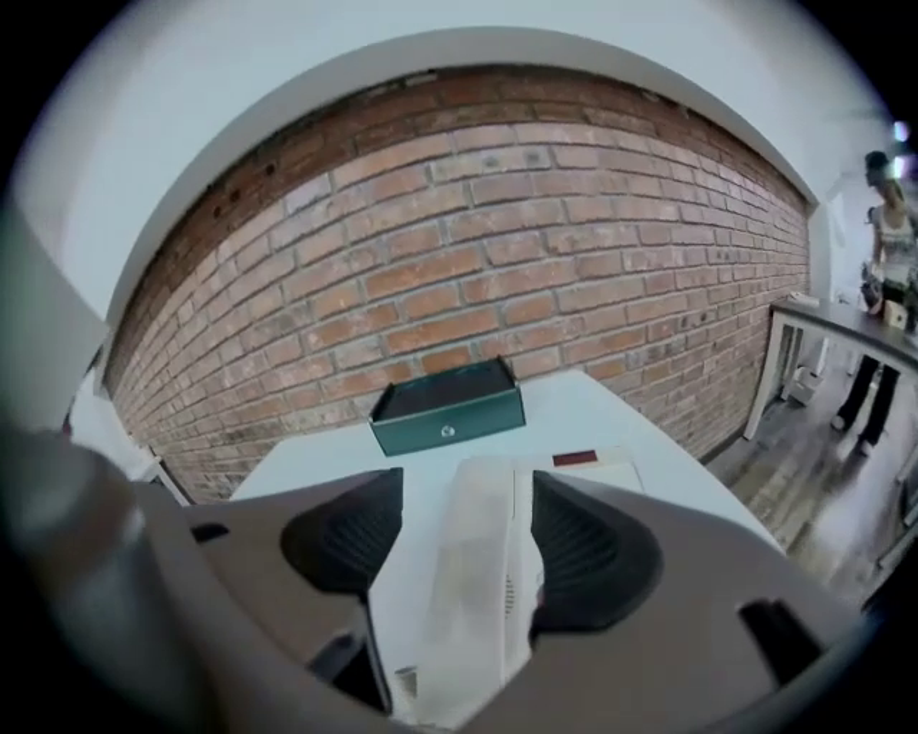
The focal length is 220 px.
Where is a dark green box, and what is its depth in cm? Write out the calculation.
Location: (448, 406)
Opposite edges: (370, 426), (519, 389)
Size in the image = sqrt((519 - 370)^2 + (426 - 389)^2) = 154 px
Real size ≈ 24.3 cm
Depth = focal length * real size / size in the image = 220 * 24.3 / 154 = 34.7 cm
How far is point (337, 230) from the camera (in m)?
0.351
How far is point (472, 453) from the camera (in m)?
0.319
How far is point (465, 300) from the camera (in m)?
0.412
